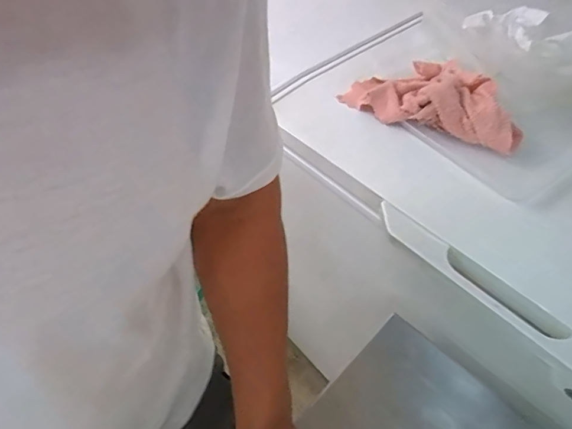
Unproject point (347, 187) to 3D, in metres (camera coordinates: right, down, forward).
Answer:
(0.082, -0.037, 0.529)

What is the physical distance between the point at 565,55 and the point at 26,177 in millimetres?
574

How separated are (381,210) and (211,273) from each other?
225 millimetres

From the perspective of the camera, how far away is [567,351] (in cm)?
35.6

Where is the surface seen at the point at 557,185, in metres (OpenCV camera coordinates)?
(0.330, -0.035, 0.473)

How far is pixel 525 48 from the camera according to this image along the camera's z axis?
522 mm

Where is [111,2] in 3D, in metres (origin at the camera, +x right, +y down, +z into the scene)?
(-0.065, -0.079, 0.149)

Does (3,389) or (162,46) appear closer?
(162,46)

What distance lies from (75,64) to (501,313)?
407 millimetres

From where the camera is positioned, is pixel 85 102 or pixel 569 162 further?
pixel 569 162

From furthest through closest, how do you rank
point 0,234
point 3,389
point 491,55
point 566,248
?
point 491,55
point 566,248
point 3,389
point 0,234

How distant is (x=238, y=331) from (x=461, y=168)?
33.5 centimetres

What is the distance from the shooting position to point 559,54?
488 mm

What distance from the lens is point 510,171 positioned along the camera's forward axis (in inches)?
18.89

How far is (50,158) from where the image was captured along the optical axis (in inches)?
6.14

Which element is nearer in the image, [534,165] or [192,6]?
[192,6]

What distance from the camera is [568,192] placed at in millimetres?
461

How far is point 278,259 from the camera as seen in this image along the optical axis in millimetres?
394

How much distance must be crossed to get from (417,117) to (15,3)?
1.558 feet

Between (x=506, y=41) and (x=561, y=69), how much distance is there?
0.08 m

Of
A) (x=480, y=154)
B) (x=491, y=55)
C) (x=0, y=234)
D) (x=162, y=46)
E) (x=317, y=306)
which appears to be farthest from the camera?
(x=317, y=306)

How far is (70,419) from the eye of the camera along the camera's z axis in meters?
0.24

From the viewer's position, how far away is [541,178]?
478 mm
